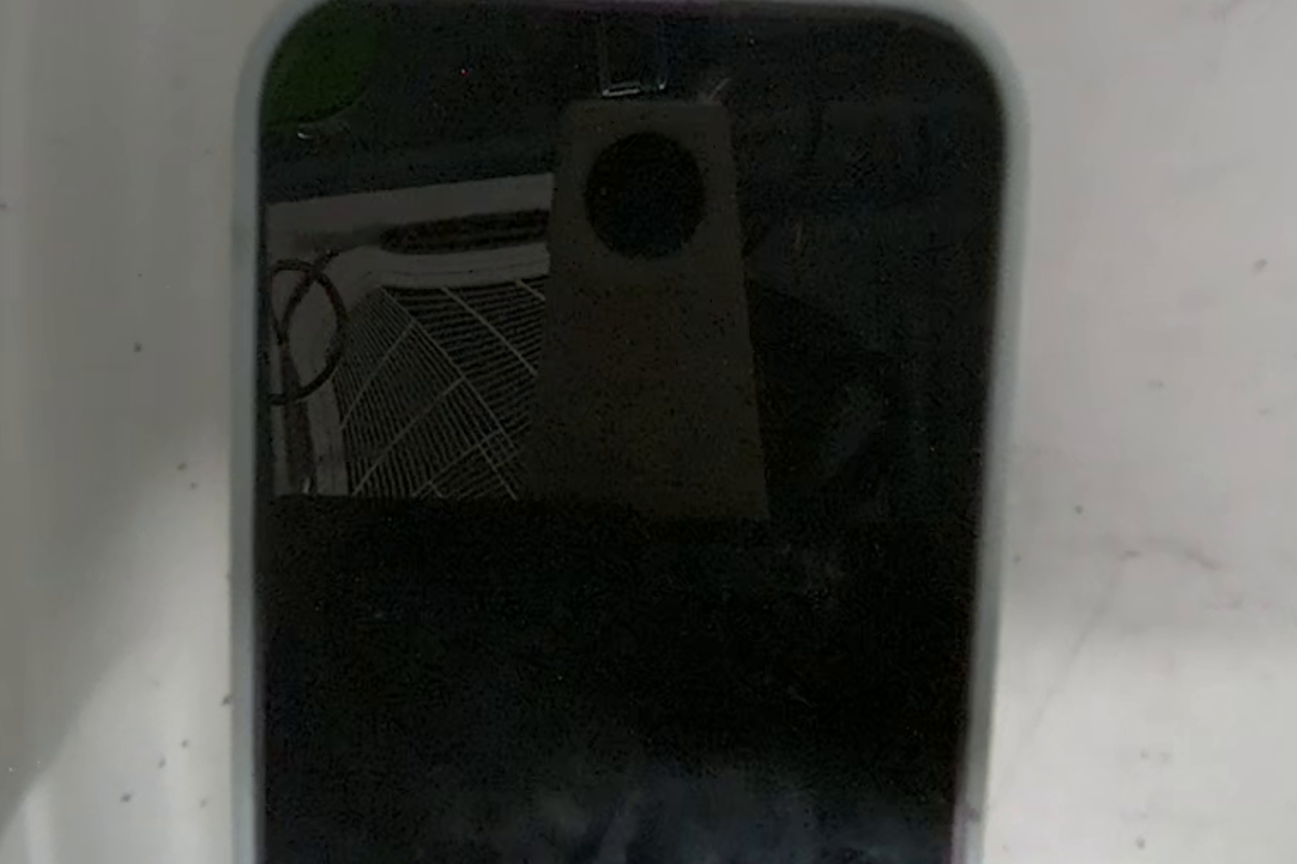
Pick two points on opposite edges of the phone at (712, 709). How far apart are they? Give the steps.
True size ≈ 7.5 cm
Opposite edges: (254, 700), (981, 715)
Apparent size = √((981 − 254)² + (715 − 700)²) = 727 px
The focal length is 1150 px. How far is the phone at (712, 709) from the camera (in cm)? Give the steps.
Depth = focal length × true size / apparent size = 1150 × 7.5 / 727 = 11.9 cm
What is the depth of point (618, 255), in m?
0.113
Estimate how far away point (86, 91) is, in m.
0.113
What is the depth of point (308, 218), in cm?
11.4
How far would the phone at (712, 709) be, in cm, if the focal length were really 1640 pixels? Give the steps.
Depth = focal length × true size / apparent size = 1640 × 7.5 / 727 = 16.9 cm
